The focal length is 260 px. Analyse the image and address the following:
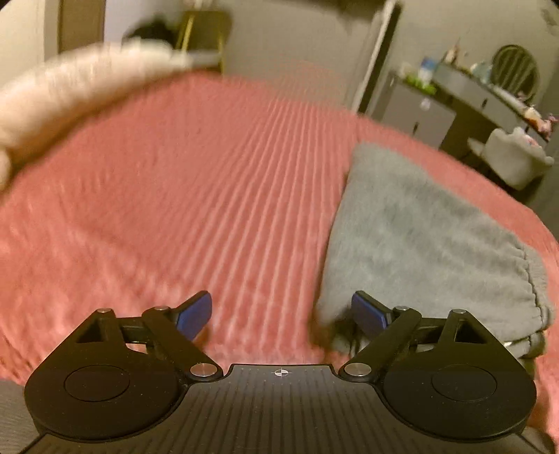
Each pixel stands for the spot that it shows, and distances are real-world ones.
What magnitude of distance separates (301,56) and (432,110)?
965 mm

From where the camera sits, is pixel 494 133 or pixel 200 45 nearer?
pixel 494 133

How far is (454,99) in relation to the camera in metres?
1.194

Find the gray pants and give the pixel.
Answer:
[419, 237]

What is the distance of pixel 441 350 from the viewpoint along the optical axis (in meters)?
0.063

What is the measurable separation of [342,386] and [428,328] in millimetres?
47

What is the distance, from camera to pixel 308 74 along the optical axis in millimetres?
1618

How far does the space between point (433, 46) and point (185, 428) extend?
205.6cm

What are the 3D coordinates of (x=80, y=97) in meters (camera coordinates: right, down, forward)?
(-0.355, -0.241, 0.308)

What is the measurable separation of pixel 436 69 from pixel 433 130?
1.596 feet

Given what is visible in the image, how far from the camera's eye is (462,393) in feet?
0.147

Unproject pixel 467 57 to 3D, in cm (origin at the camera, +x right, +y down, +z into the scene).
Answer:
(127.4, -123.6, 115.6)

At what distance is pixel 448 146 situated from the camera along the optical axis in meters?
1.400

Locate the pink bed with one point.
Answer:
(209, 195)

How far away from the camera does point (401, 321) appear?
0.288 ft

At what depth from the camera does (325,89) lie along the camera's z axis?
5.451 ft

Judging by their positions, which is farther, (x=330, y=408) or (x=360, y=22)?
(x=360, y=22)

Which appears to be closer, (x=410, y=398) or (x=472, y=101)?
(x=410, y=398)

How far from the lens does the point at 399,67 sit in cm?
138.2
